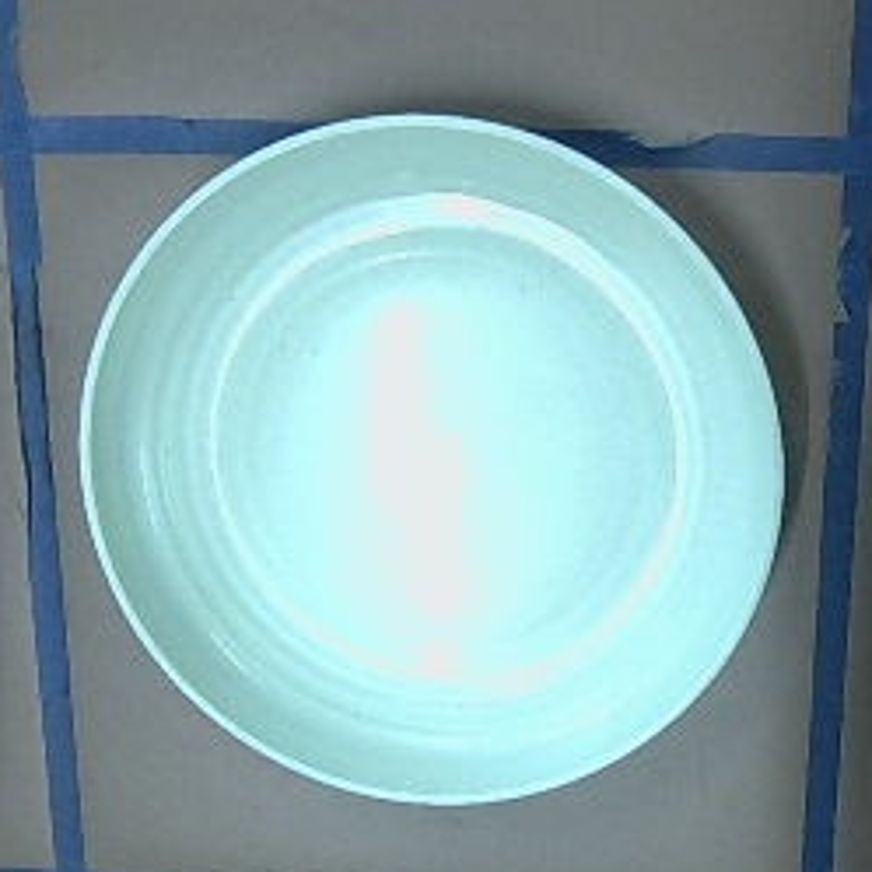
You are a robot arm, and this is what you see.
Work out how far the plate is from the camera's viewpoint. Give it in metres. roughly 0.473 meters
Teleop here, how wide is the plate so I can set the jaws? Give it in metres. roughly 0.197 meters
